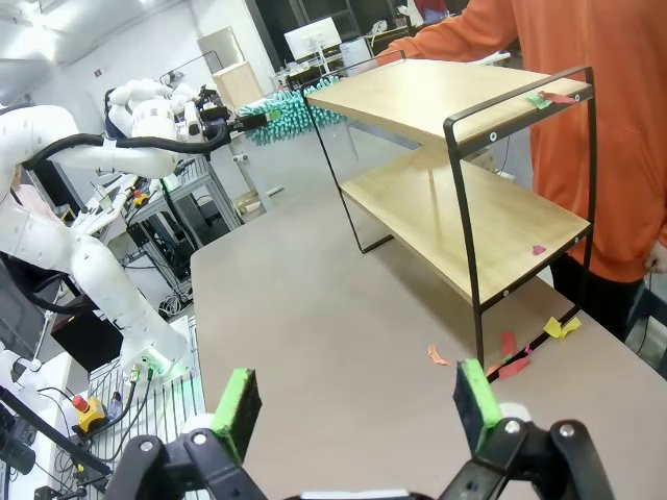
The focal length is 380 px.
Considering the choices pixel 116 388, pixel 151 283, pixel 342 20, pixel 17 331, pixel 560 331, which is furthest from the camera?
pixel 342 20

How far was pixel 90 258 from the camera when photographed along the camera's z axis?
699 mm

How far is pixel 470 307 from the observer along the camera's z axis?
0.574 m

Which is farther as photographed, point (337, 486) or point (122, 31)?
point (122, 31)

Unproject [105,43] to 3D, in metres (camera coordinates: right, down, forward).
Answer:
(-3.208, -3.065, 4.023)

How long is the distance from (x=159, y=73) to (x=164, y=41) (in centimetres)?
50.2

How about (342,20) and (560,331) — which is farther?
(342,20)

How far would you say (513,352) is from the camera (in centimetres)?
48.4

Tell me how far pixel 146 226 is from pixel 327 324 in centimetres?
208.1

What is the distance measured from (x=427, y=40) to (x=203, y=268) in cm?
80.6

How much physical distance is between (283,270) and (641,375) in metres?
0.714

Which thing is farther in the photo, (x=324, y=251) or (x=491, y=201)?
(x=324, y=251)

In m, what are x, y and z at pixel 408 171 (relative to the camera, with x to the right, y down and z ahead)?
(0.135, -0.156, 0.647)

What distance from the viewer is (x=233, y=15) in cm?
478.5

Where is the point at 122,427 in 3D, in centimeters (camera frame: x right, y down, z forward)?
(-53.7, 43.2, 79.3)

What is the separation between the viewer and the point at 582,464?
71mm

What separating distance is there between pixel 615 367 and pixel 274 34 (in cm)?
633.2

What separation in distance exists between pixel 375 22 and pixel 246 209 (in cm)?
498.0

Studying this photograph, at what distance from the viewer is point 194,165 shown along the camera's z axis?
7.807 feet

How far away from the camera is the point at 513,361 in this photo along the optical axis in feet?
1.547

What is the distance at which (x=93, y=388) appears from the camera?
3.103ft

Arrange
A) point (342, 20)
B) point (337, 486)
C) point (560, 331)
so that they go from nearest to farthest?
point (337, 486), point (560, 331), point (342, 20)

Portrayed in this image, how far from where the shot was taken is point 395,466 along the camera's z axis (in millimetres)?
422
